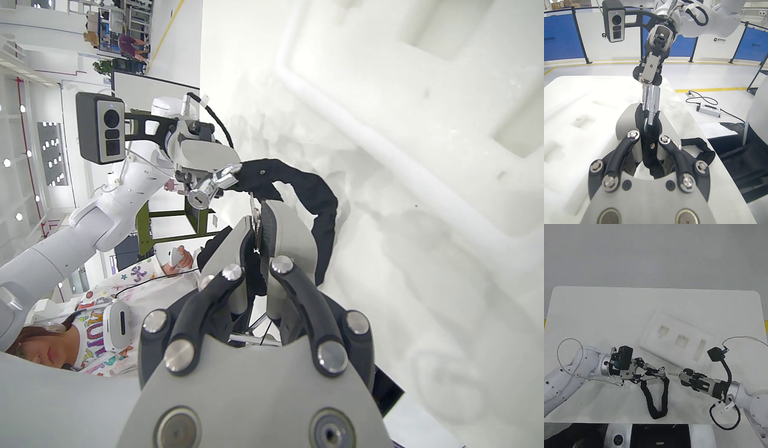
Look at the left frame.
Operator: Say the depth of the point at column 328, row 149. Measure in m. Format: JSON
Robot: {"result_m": 0.246}
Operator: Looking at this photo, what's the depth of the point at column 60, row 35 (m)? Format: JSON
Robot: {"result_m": 4.041}
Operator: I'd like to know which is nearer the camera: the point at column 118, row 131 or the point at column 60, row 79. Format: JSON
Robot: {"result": "point at column 118, row 131"}
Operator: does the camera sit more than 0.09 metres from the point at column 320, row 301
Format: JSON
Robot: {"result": false}
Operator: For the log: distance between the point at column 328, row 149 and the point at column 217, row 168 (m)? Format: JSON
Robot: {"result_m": 0.139}
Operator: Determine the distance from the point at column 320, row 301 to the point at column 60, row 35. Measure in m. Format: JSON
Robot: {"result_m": 7.428}
